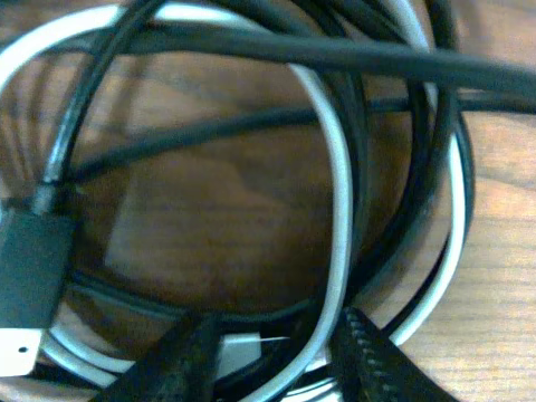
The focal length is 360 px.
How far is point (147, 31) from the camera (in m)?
0.075
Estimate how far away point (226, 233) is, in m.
0.098
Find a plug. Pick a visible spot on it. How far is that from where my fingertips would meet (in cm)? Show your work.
Where the fingertips would meet: at (271, 330), depth ≈ 9.5 cm
Plug: at (28, 258), depth ≈ 7.1 cm
Ahead = object depth − fingertip depth = 7.1 − 9.5 = -2.4 cm
Right of the fingertips ≈ -4.8 cm
Down from the fingertips ≈ -2.2 cm
Total distance = √(ahead² + right² + down²) = √((-2.4)² + (-4.8)² + (-2.2)²) = 5.8 cm
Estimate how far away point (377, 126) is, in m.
0.098
